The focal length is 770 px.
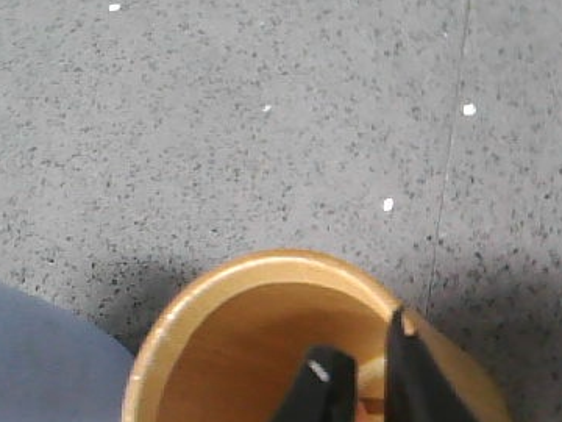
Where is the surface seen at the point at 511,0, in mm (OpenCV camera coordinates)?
(105, -96, 343)

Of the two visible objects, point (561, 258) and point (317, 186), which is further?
point (317, 186)

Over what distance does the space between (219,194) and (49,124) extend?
12.3 centimetres

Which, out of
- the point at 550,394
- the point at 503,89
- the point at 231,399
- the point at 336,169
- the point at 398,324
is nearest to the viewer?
the point at 398,324

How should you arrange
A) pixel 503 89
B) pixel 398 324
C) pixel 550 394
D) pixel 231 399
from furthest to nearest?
pixel 503 89
pixel 550 394
pixel 231 399
pixel 398 324

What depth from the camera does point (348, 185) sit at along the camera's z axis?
347 mm

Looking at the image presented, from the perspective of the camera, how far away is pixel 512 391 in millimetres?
289

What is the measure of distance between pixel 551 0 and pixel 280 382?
209 mm

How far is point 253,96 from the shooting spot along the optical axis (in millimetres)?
387

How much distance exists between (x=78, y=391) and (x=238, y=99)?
0.529 ft

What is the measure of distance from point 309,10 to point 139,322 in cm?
17.5

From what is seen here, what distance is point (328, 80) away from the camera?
371 mm

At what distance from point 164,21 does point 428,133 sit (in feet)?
0.567

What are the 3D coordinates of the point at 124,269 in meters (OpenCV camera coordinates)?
(-0.076, 0.028, 0.386)

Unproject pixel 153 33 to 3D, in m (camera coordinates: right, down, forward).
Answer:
(-0.069, -0.098, 0.430)

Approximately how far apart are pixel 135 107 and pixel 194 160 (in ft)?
0.175

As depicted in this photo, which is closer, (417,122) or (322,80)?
(417,122)

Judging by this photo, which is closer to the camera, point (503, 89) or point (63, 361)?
point (63, 361)

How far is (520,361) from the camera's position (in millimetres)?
291

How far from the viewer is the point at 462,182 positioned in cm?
32.5

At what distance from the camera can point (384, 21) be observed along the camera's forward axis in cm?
36.8

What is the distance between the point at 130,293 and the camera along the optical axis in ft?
1.245

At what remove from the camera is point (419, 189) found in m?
0.332
